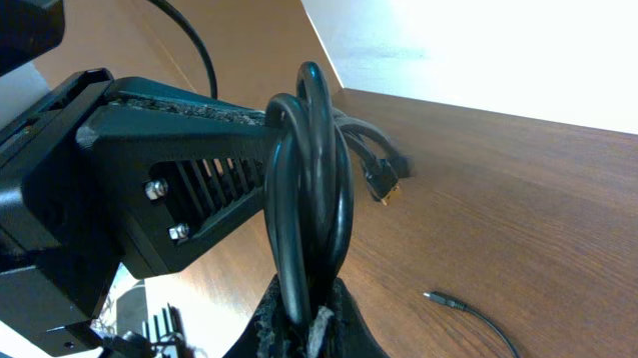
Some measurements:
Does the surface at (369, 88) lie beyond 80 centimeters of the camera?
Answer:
Yes.
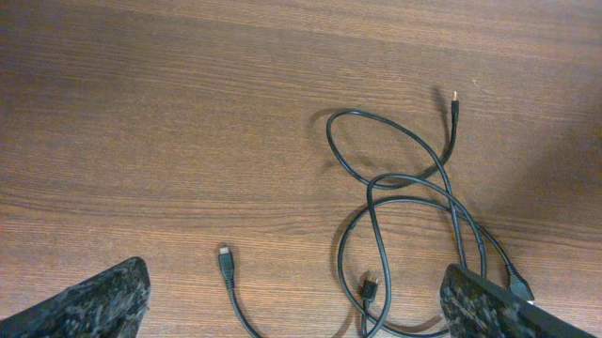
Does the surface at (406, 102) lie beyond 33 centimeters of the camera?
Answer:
Yes.
